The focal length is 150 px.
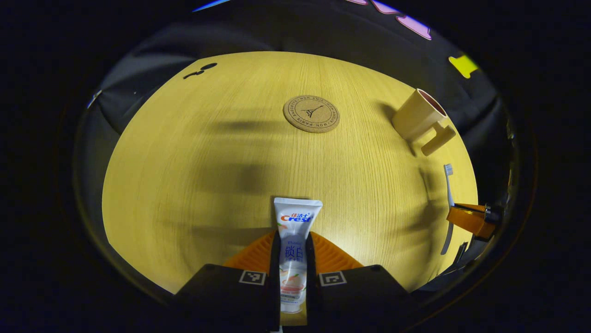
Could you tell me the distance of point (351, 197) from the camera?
0.168 metres

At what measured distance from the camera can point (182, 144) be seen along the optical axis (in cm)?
17.2

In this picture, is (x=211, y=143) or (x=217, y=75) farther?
(x=217, y=75)

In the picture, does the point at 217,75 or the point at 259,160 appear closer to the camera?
the point at 259,160

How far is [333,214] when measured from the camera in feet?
0.516

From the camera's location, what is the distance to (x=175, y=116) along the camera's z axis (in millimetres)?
192

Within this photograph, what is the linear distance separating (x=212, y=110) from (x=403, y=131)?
0.343 meters

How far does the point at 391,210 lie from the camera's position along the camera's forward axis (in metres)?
0.163

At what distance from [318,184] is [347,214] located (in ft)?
0.175

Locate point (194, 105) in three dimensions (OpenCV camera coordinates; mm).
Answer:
(-192, -139, 207)

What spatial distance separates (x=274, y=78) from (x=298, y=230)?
0.320 meters

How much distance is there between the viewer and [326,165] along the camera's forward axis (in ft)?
0.598

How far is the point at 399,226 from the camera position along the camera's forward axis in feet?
0.505

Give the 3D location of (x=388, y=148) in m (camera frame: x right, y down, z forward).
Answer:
(0.153, -0.041, 0.206)

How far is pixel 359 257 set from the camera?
5.40 inches

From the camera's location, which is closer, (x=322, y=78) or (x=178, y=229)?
(x=178, y=229)

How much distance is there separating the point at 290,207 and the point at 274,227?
0.040 meters

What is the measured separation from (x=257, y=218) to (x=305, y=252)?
0.067 meters

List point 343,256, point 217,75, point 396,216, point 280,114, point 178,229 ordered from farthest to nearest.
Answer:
point 217,75, point 280,114, point 396,216, point 178,229, point 343,256

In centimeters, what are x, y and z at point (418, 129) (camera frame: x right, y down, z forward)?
(21.3, -8.0, 18.2)

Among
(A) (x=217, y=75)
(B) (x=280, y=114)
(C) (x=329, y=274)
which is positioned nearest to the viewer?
(C) (x=329, y=274)

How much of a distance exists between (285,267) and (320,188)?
10.4 cm

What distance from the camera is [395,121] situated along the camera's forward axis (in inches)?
8.78
